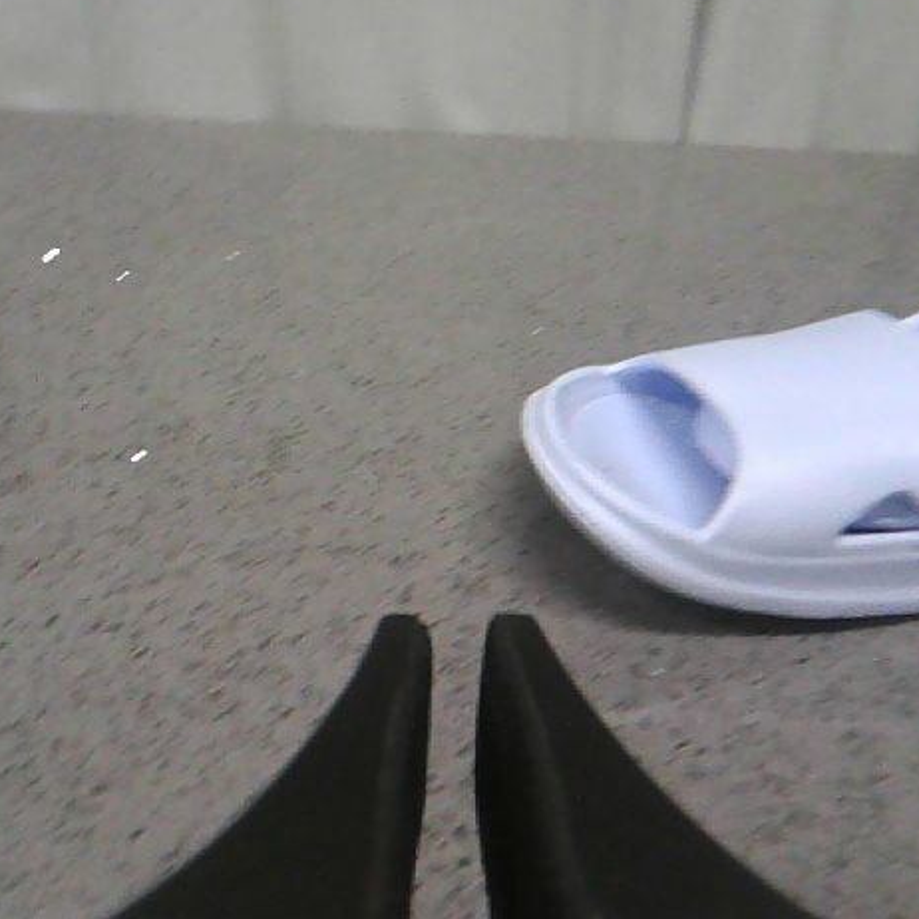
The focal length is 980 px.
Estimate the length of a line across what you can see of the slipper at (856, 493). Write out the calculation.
True size ~ 8.7 cm
Endpoints: (807, 327), (892, 613)
Size in pixels = sqrt((892 - 807)**2 + (613 - 327)**2) = 298 px
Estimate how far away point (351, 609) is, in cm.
25.7
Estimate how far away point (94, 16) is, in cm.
52.7
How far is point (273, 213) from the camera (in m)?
0.463
